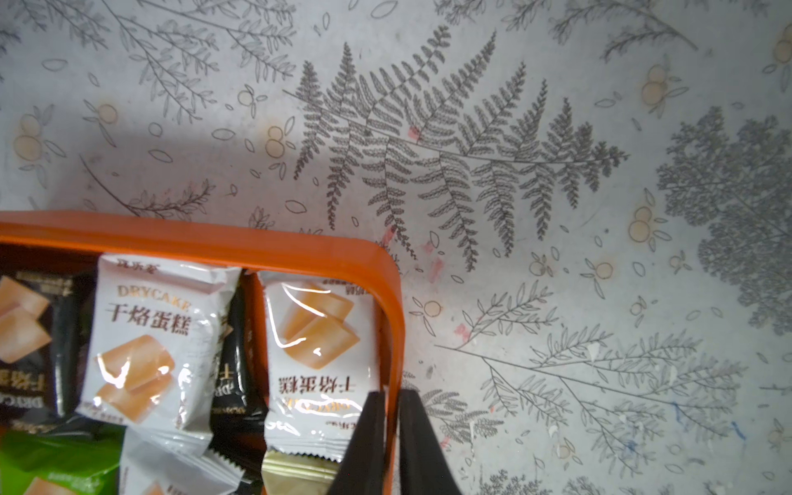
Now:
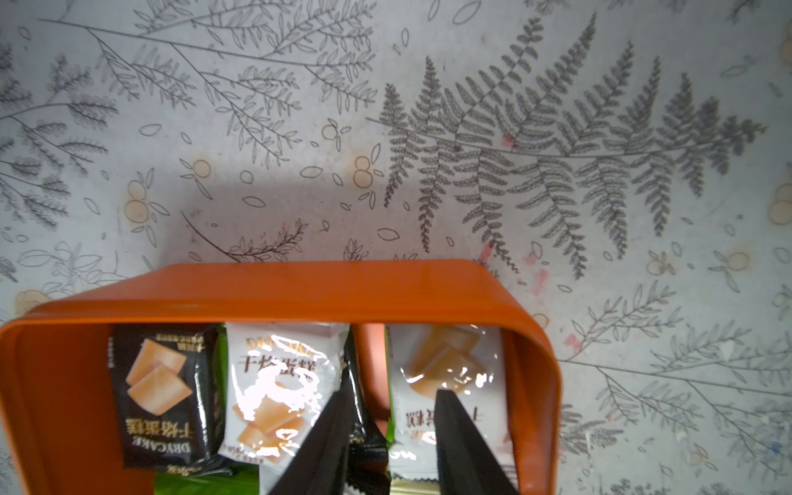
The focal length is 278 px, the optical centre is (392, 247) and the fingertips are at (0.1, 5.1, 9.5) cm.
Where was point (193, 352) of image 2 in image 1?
[58, 296]
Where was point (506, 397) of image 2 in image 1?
[380, 370]
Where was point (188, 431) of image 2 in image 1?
[42, 384]
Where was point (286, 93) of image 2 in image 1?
[205, 52]
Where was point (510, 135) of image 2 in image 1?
[416, 128]
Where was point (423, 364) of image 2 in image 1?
[298, 328]
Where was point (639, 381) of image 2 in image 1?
[519, 375]
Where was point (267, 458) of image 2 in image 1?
[128, 417]
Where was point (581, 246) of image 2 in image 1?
[473, 241]
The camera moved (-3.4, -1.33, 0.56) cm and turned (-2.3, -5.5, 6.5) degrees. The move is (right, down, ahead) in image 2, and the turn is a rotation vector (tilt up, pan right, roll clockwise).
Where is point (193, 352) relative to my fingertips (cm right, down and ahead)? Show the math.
Same point in image 1: (58, 296)
Lens distortion: small
Corrected for the turn = (58, 296) rotated by (2.3, 5.5, -6.5) degrees = (125, 312)
Shift in x = 125 - 193 = -68 px
Pixels from centre = 125 - 392 = -267 px
Depth = (focal length * move right - pixels from centre * move ahead) / shift = (278 * (-3.4) - (-267) * 0.56) / (-68) = (-945.2 - (-149.52)) / (-68) = -795.68 / (-68) = 11.7 cm
Right of the camera ≈ -8.4 cm
Down from the camera ≈ 4.1 cm
Offset = (right, down, depth) - fingertips = (-8.4, 4.1, 11.7) - (0.1, 5.1, 9.5) = (-8.5, -1.0, 2.2) cm
Would the fingertips close on that exact spot? no
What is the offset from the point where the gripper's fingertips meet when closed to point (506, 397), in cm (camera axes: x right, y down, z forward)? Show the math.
Same point in image 1: (380, 370)
Lens distortion: small
Corrected for the turn = (380, 370) rotated by (2.3, 5.5, -6.5) degrees = (420, 356)
Shift in x = 420 - 506 = -86 px
Pixels from centre = 420 - 392 = 28 px
Depth = (focal length * move right - pixels from centre * move ahead) / shift = (278 * (-3.4) - 28 * 0.56) / (-86) = (-945.2 - 15.68) / (-86) = -960.88 / (-86) = 11.2 cm
Right of the camera ≈ 4.6 cm
Down from the camera ≈ 5.6 cm
Offset = (right, down, depth) - fingertips = (4.6, 5.6, 11.2) - (0.1, 5.1, 9.5) = (4.5, 0.5, 1.7) cm
Would the fingertips close on that exact spot? maybe
